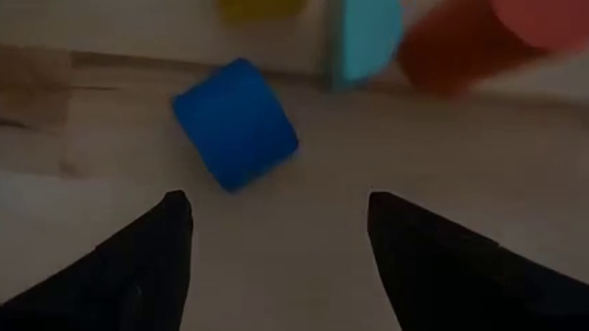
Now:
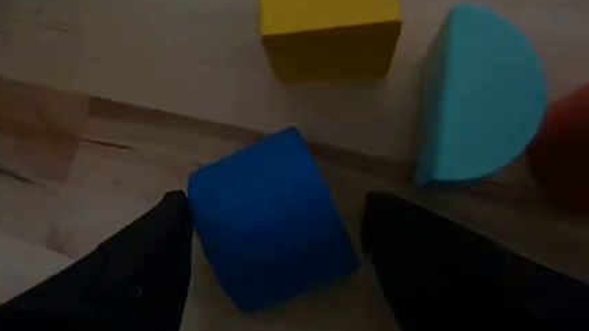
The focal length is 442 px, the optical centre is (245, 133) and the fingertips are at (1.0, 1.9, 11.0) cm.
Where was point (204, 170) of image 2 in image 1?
[182, 99]
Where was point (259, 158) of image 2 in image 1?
[223, 85]
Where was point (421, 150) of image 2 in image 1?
[332, 66]
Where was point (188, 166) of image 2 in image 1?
[166, 98]
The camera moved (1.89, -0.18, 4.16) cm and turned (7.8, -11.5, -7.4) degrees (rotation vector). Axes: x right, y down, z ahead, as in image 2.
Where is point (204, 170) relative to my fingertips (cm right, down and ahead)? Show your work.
Match in image 1: (182, 99)
Lens distortion: small
Without the rotation = (182, 99) rotated by (-7.8, 11.5, 7.4) degrees = (272, 157)
Disparity in x = 272 - 204 = 68 px
Pixels from centre = 272 - 245 = 27 px
Depth = (focal length * move right - pixels from centre * move ahead) / disparity = (442 * 1.89 - 27 * 4.16) / 68 = (835.38 - 112.32) / 68 = 723.06 / 68 = 10.6 cm
Right of the camera = (x - centre x) * depth / focal length = (204 - 245) * 10.6 / 442 = -1.0 cm
Down from the camera = (y - centre y) * depth / focal length = (170 - 133) * 10.6 / 442 = 0.9 cm
Offset = (right, down, depth) - fingertips = (-1.0, 0.9, 10.6) - (1.0, 1.9, 11.0) = (-2.0, -1.0, -0.4) cm
Would the fingertips close on that exact spot? maybe
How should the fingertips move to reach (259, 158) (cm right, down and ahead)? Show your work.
Match in image 1: (223, 85)
Lens distortion: small
Without the rotation = (223, 85) rotated by (-7.8, 11.5, 7.4) degrees = (315, 149)
Disparity in x = 315 - 259 = 56 px
Pixels from centre = 315 - 245 = 70 px
Depth = (focal length * move right - pixels from centre * move ahead) / disparity = (442 * 1.89 - 70 * 4.16) / 56 = (835.38 - 291.2) / 56 = 544.18 / 56 = 9.7 cm
Right of the camera = (x - centre x) * depth / focal length = (259 - 245) * 9.7 / 442 = 0.3 cm
Down from the camera = (y - centre y) * depth / focal length = (158 - 133) * 9.7 / 442 = 0.5 cm
Offset = (right, down, depth) - fingertips = (0.3, 0.5, 9.7) - (1.0, 1.9, 11.0) = (-0.7, -1.4, -1.3) cm
Would the fingertips close on that exact spot? maybe
